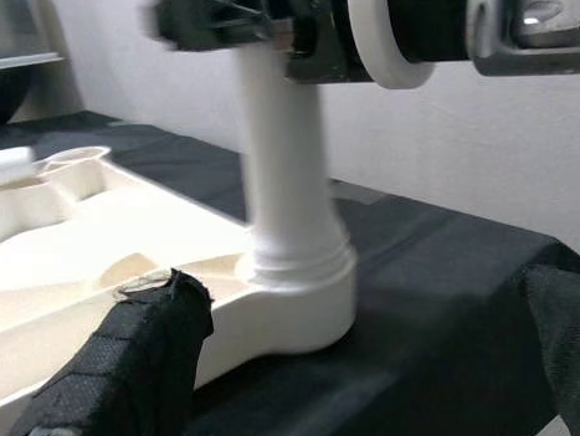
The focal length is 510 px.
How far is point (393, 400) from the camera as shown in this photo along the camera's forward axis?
0.762ft

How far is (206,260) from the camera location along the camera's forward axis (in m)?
0.27

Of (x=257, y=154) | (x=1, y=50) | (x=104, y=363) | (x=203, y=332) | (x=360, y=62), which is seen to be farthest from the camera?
(x=1, y=50)

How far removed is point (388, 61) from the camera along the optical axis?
16.5 centimetres

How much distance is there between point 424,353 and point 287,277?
0.08m

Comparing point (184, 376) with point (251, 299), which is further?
point (251, 299)

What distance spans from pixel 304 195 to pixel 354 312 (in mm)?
82

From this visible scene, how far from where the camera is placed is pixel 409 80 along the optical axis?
17.4cm

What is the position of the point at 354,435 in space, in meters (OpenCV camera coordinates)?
(0.028, 0.096, 0.218)

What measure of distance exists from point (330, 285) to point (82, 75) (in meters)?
0.80

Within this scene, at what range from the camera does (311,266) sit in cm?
25.2

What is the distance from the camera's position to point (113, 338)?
7.6 cm

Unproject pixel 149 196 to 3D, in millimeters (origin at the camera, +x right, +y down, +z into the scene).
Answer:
(-115, -17, 429)

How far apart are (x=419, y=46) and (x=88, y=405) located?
0.14 m

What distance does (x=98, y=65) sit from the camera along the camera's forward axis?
34.21 inches

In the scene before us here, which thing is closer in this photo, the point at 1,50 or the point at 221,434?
the point at 221,434

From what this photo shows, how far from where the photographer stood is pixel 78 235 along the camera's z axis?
1.352ft

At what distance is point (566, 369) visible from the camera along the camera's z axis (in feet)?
0.26

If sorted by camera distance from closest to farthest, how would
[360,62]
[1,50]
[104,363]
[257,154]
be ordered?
[104,363] → [360,62] → [257,154] → [1,50]

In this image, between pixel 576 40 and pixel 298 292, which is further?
pixel 298 292

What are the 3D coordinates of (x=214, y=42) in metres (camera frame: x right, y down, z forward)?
(-0.029, -0.067, 0.200)

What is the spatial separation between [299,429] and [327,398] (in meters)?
0.02

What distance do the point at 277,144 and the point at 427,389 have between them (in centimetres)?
14.1
